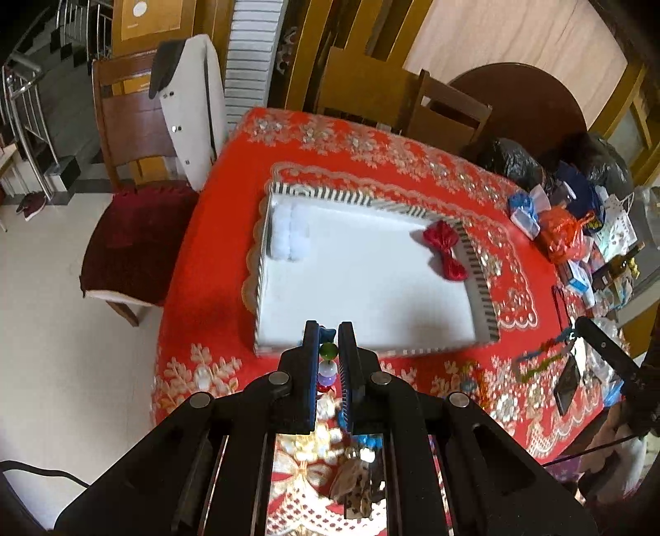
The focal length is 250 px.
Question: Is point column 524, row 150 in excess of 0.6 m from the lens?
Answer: Yes.

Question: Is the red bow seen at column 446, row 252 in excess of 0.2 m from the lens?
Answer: Yes.

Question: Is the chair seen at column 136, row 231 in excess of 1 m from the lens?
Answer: No.

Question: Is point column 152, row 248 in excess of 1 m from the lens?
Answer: No.

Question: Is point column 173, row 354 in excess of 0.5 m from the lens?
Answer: No.

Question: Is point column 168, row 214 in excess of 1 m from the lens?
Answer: No.

